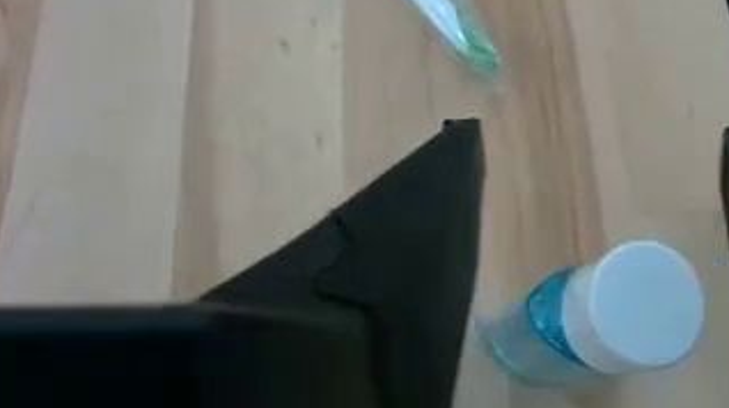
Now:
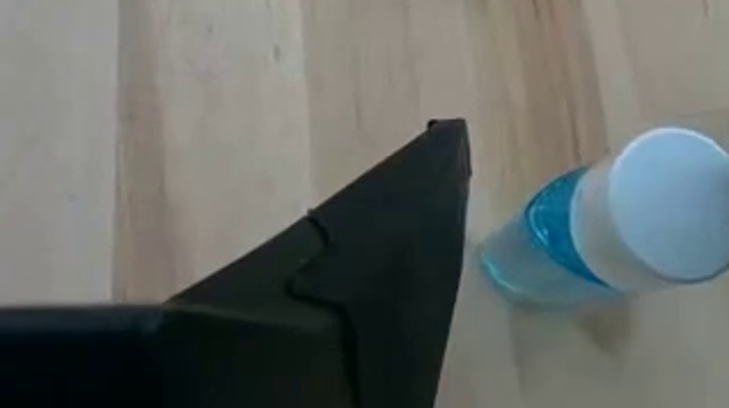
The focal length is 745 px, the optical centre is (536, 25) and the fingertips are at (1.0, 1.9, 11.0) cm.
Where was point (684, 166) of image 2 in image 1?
[652, 272]
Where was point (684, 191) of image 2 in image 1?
[652, 292]
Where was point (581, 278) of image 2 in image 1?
[569, 360]
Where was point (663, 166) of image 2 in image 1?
[636, 272]
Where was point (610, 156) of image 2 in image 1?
[596, 259]
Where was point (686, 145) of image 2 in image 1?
[654, 256]
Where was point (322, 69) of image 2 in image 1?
[357, 161]
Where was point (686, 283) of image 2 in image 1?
[656, 368]
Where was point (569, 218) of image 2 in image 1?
[561, 309]
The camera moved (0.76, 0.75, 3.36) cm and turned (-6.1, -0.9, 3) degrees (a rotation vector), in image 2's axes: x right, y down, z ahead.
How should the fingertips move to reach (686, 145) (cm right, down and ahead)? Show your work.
Match in image 1: (654, 256)
Lens distortion: too large to triangulate
Depth by eye: about 11.1 cm
Right of the camera = (x - centre x) * depth / focal length = (686 - 536) * 11.1 / 745 = 2.2 cm
Down from the camera = (y - centre y) * depth / focal length = (145 - 25) * 11.1 / 745 = 1.8 cm
Offset = (right, down, depth) - fingertips = (2.2, 1.8, 11.1) - (1.0, 1.9, 11.0) = (1.2, -0.1, 0.1) cm
Between the fingers? yes
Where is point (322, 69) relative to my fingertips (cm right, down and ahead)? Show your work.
Match in image 1: (357, 161)
Lens distortion: small
With the camera's turn undone = (357, 161) rotated by (6.1, 0.9, -3) degrees = (377, 89)
Disparity in x = 377 - 322 = 55 px
Pixels from centre = 377 - 536 = -159 px
Depth = (focal length * move right - pixels from centre * move ahead) / disparity = (745 * 0.76 - (-159) * 3.36) / 55 = (566.2 - (-534.24)) / 55 = 1100.44 / 55 = 20.0 cm
Right of the camera = (x - centre x) * depth / focal length = (322 - 536) * 20.0 / 745 = -5.7 cm
Down from the camera = (y - centre y) * depth / focal length = (69 - 25) * 20.0 / 745 = 1.2 cm
Offset = (right, down, depth) - fingertips = (-5.7, 1.2, 20.0) - (1.0, 1.9, 11.0) = (-6.7, -0.7, 9.0) cm
Between the fingers? no
